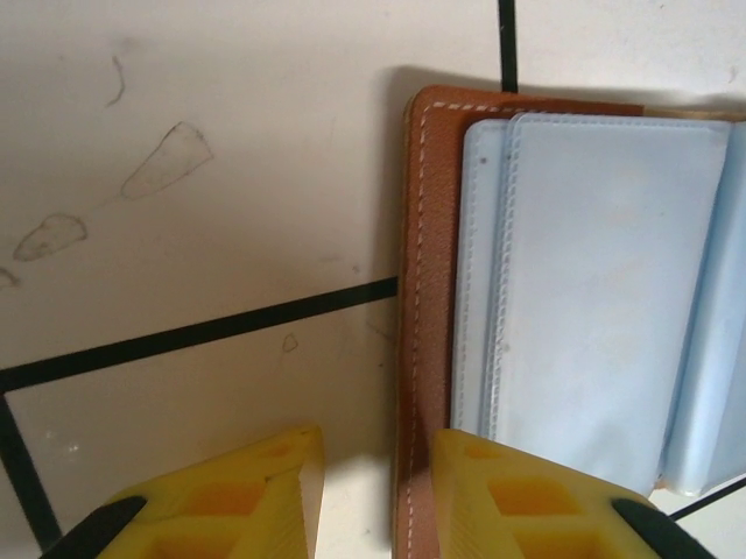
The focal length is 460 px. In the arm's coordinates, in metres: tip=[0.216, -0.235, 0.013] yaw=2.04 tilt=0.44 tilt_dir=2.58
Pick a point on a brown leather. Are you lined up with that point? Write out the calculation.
Brown leather: at (441, 111)
Spot straight below the gripper: (367, 435)
Offset right in the picture ~ 0.010 m
Offset up in the picture ~ 0.064 m
Picture right, in the arm's axes = (cos(yaw), sin(yaw)) = (cos(2.04), sin(2.04)) = (-0.452, 0.892)
Picture up, in the arm's axes = (-sin(yaw), cos(yaw)) = (-0.892, -0.452)
Move = offset right * picture right + offset up * picture up = 0.010 * (-0.452, 0.892) + 0.064 * (-0.892, -0.452) = (-0.062, -0.020) m
Goal = tip + move = (0.216, -0.235) + (-0.062, -0.020) = (0.154, -0.255) m
Length of the move = sqrt((-0.062)**2 + (-0.020)**2) = 0.065 m
Lined up (within 0.02 m)? 0.065 >= 0.02, so no
